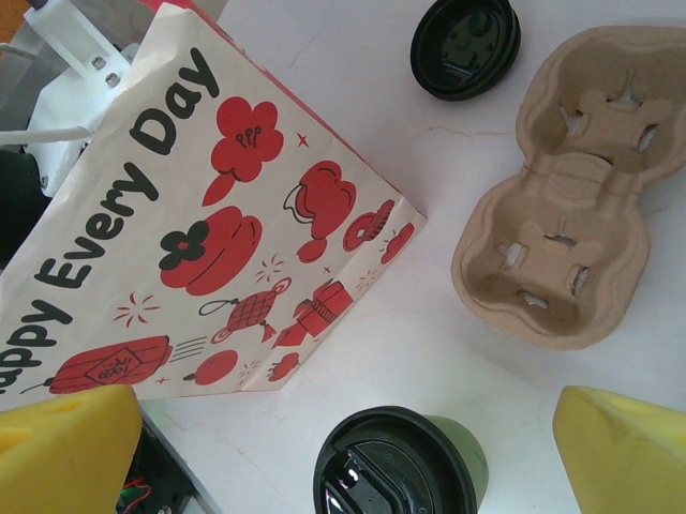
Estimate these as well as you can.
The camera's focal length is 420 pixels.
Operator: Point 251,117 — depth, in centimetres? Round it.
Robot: 19 centimetres
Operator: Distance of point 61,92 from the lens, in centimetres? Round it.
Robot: 19 centimetres
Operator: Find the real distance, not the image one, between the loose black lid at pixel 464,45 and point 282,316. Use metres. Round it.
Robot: 0.28 metres
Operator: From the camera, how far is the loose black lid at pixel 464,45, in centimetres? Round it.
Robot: 36 centimetres
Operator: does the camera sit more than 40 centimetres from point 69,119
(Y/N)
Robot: N
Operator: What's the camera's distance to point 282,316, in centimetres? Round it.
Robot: 32 centimetres
